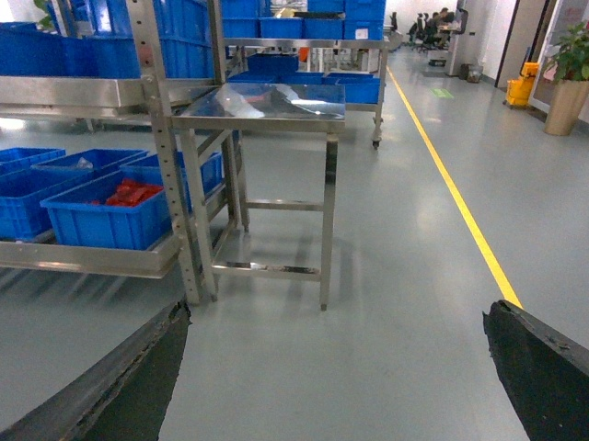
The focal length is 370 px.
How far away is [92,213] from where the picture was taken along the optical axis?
1215mm

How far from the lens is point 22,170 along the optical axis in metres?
1.631

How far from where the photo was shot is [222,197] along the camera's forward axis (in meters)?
1.904

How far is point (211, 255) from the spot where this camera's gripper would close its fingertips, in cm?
139.1

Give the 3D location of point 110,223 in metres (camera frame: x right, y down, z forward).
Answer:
(-0.626, -0.015, 1.222)

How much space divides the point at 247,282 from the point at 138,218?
609mm

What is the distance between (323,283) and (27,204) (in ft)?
3.589

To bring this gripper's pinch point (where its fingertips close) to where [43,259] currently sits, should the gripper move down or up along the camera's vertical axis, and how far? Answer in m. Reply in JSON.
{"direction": "down", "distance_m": 0.086}

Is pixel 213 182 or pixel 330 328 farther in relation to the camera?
pixel 213 182

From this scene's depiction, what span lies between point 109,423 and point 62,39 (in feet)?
5.727

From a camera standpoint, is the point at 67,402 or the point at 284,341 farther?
the point at 284,341

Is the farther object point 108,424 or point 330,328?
point 330,328

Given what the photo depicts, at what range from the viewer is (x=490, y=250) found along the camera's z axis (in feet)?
6.245

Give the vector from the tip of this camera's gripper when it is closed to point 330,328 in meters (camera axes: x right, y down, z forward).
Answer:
(0.108, 0.365, 1.328)

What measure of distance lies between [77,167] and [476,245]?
6.805 ft

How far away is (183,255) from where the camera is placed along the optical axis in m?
1.373

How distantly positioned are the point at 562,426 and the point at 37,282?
2.034m

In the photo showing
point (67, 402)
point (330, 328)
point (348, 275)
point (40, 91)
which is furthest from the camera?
point (348, 275)

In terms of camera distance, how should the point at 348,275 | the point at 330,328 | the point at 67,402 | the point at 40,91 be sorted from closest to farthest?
1. the point at 67,402
2. the point at 40,91
3. the point at 330,328
4. the point at 348,275

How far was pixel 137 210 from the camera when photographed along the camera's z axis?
3.904ft

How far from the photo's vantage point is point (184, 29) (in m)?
1.417

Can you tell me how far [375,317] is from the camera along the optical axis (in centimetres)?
148.0

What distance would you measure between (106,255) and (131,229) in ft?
0.449

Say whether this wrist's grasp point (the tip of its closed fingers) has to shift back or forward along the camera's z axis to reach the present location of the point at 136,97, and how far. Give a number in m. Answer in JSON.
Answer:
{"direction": "forward", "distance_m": 0.939}

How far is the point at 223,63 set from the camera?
5.341ft

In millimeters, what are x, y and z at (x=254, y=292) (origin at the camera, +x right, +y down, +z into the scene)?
(-199, 280, 1611)

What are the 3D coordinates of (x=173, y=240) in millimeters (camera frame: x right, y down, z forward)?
(-458, 43, 1338)
